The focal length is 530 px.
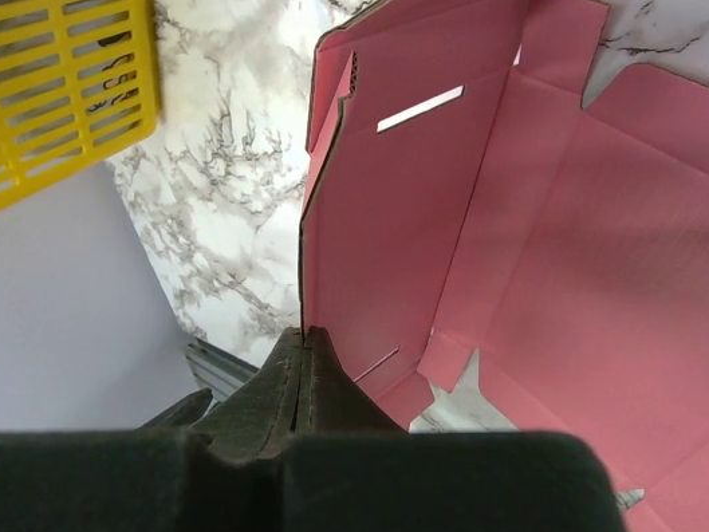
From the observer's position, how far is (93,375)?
675mm

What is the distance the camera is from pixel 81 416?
669 mm

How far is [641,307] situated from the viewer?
0.537 ft

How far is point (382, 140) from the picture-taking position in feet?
0.440

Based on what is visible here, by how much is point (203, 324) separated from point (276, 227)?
11.85 inches

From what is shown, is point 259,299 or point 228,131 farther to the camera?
point 259,299

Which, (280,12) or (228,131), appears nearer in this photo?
(280,12)

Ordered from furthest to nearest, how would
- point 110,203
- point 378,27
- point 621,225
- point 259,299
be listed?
point 110,203 > point 259,299 > point 621,225 > point 378,27

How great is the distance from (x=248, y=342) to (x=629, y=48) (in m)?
0.415

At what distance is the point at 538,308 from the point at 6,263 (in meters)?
0.640

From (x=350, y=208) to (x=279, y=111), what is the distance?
6.24 inches

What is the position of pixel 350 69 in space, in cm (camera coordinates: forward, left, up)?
(10.9, 0.1, 4.1)

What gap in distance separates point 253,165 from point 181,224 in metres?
0.200

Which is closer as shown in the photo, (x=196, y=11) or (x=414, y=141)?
(x=414, y=141)

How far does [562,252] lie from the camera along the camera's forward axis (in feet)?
0.582

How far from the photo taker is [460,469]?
33 millimetres

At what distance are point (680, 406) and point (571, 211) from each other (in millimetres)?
70

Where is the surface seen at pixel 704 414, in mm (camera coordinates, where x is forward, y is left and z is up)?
(163, -106, -45)

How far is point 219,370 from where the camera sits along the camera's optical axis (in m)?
0.633

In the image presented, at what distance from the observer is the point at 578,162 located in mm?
159

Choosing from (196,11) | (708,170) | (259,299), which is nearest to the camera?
(708,170)

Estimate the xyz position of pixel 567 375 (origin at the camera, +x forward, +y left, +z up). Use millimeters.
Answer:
(198, -79, -41)

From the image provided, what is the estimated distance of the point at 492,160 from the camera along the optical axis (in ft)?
0.588
